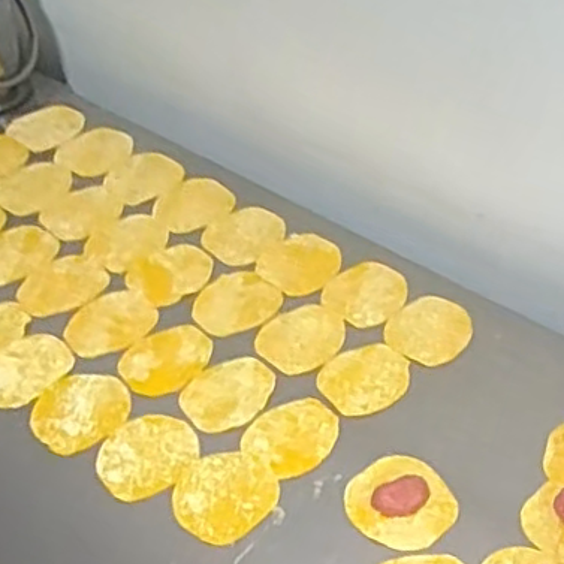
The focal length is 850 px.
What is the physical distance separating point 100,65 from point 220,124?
0.180 meters

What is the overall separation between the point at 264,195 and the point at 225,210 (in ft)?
0.477

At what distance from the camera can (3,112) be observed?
111.2 cm

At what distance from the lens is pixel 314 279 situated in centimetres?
84.4

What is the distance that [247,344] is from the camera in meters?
0.797

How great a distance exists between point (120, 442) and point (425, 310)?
300 mm

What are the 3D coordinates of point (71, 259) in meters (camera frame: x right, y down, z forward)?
(-0.202, -0.017, 0.896)

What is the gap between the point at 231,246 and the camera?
889 millimetres

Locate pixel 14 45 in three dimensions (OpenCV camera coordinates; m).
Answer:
(-0.292, -0.256, 1.087)

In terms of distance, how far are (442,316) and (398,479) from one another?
196mm

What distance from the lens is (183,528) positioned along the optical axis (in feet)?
2.135

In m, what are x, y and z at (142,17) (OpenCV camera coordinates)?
(-0.151, -0.295, 1.087)

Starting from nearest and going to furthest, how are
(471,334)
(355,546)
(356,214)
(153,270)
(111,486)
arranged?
(355,546)
(111,486)
(471,334)
(153,270)
(356,214)

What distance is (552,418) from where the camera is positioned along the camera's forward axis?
0.696 meters

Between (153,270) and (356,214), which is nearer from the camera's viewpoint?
(153,270)

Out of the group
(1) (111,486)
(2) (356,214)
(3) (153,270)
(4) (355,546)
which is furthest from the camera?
(2) (356,214)

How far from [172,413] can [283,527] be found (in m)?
0.152

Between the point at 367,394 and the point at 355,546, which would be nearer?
the point at 355,546

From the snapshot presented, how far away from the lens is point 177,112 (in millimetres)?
1090

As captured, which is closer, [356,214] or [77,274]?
[77,274]

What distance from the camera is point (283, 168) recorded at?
3.346ft

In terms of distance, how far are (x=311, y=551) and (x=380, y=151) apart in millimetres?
459

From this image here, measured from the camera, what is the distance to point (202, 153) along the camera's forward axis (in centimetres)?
109.1
